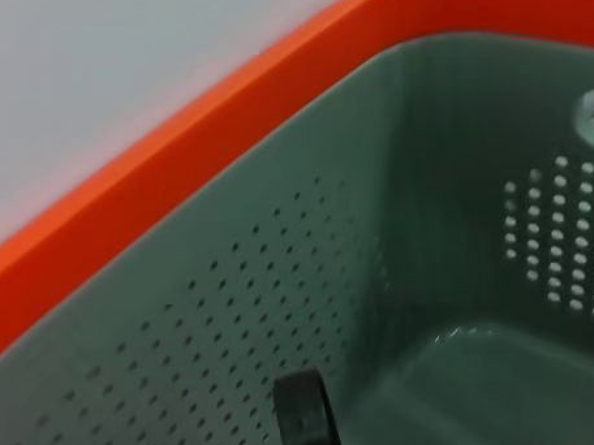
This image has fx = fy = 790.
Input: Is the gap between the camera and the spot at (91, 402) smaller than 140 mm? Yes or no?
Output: no
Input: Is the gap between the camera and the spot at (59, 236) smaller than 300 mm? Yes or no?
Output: yes
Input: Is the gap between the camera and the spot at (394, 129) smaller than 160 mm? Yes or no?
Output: no
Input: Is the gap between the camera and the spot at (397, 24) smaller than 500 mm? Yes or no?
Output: yes
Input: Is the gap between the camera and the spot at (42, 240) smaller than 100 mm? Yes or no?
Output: no
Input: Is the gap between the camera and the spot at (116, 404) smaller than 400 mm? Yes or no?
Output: yes
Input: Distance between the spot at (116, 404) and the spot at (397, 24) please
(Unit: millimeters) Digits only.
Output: 161
